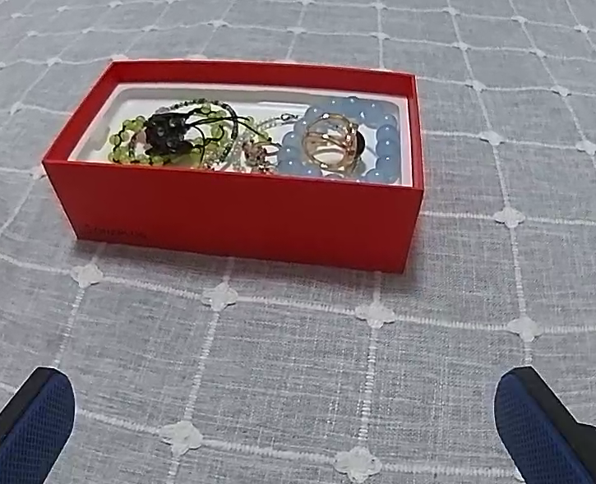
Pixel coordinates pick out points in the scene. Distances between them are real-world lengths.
The distance separating the point at [165, 174] and the point at [565, 70] is roughly 13.6 in.
From the lens, the point at [241, 376] is about 8.2 in away.
Relative to the point at [466, 130], the point at [50, 25] is further back by 6.2 in.
Looking through the camera, the point at [565, 70] is about 14.5 in away.
